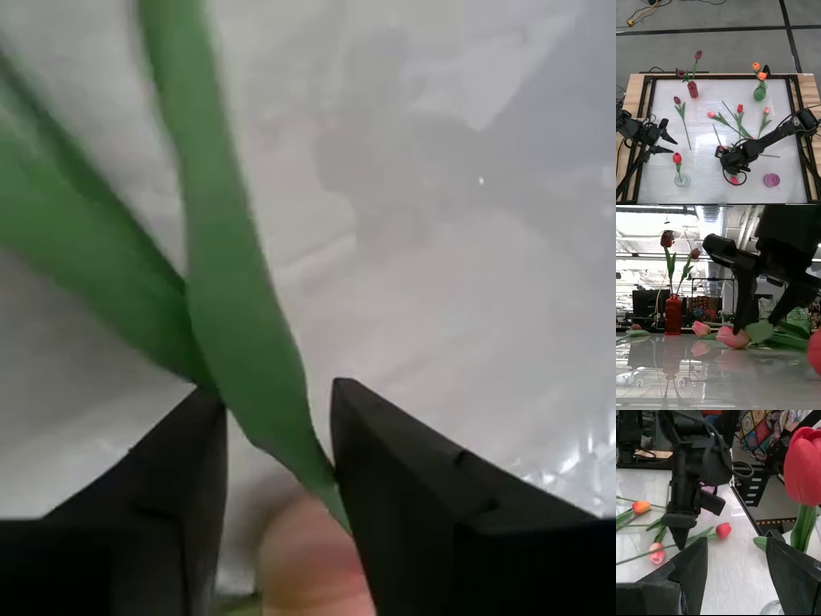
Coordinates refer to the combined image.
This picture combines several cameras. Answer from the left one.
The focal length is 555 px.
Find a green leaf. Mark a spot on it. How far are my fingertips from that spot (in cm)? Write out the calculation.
Where the fingertips would meet: pixel (279, 405), depth ~ 10.9 cm
Green leaf: pixel (216, 334), depth ~ 11.7 cm
Forward = object depth - fingertip depth = 11.7 - 10.9 = 0.8 cm
Right of the fingertips ~ -1.3 cm
Down from the fingertips ~ -1.4 cm
Straight-line distance = sqrt(forward**2 + right**2 + down**2) = sqrt(0.8**2 + (-1.3)**2 + (-1.4)**2) = 2.1 cm
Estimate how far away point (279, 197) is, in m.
0.121
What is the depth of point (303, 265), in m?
0.127
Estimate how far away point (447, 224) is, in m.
0.144
